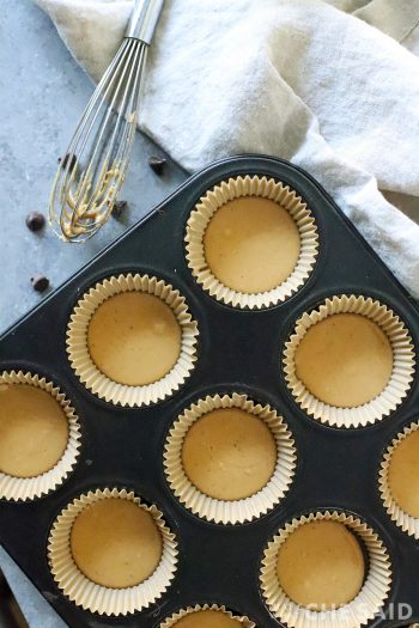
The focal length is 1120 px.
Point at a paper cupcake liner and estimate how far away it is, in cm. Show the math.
Location: (263, 193)
Edges: (187, 251), (316, 226)
Apparent size = sqrt((316 - 187)**2 + (251 - 226)**2) = 131 px
True size ~ 6.9 cm
Distance = focal length * true size / apparent size = 1120 * 6.9 / 131 = 59.0 cm
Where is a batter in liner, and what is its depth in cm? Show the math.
Location: (345, 360)
Edges: (296, 361), (392, 358)
Apparent size = sqrt((392 - 296)**2 + (361 - 358)**2) = 96 px
True size ~ 5.1 cm
Distance = focal length * true size / apparent size = 1120 * 5.1 / 96 = 59.5 cm
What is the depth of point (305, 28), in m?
0.607
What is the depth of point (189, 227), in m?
0.578
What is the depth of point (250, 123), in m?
0.603
